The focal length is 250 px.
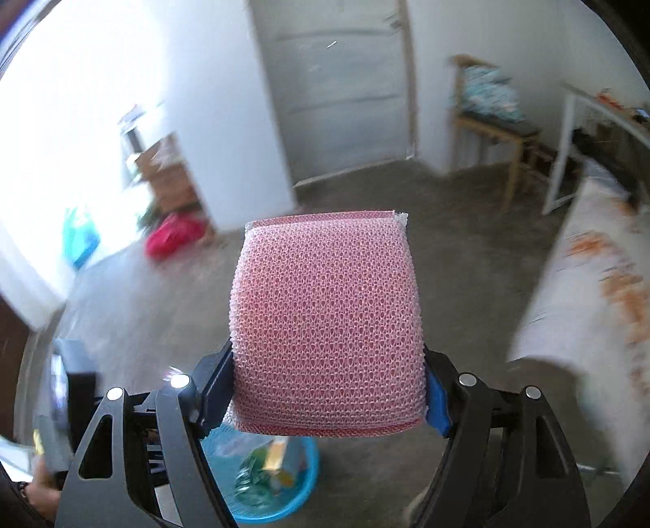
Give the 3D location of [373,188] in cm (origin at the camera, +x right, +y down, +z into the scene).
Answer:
(25.3, -39.2, 117.8)

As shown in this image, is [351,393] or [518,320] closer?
[351,393]

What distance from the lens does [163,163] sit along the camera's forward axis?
3.400ft

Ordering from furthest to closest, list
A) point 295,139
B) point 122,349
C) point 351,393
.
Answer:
1. point 295,139
2. point 122,349
3. point 351,393

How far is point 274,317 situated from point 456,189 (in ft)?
4.175

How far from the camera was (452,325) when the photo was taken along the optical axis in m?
0.607

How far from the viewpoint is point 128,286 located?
920mm

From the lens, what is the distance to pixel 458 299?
659mm

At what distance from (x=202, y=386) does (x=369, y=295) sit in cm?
7.3

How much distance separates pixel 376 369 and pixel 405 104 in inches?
60.54

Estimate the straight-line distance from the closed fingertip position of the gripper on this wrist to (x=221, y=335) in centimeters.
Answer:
68.0

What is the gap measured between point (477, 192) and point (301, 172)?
942 mm

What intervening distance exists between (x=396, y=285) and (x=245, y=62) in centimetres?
100.2

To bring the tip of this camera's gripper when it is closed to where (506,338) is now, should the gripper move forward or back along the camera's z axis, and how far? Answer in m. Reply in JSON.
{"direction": "forward", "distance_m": 0.393}

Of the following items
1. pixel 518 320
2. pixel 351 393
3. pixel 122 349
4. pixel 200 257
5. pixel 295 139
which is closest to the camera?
pixel 351 393

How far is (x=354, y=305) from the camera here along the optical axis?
97 mm

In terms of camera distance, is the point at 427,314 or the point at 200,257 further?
the point at 200,257

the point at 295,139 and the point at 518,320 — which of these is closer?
the point at 518,320

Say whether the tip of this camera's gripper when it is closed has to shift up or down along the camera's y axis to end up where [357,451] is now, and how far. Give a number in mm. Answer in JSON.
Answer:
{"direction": "down", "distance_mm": 373}

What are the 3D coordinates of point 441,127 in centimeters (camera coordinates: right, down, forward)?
(63.4, -74.7, 107.2)

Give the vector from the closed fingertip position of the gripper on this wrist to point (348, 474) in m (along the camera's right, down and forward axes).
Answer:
(0.055, 0.415, 0.275)

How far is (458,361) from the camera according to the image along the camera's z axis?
0.531 meters

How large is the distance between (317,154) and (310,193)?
0.831ft

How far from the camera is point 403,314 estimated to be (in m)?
0.096

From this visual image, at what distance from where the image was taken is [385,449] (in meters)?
0.437

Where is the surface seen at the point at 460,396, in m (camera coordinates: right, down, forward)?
(0.047, 0.043, 0.067)

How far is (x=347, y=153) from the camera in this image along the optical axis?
1.306 meters
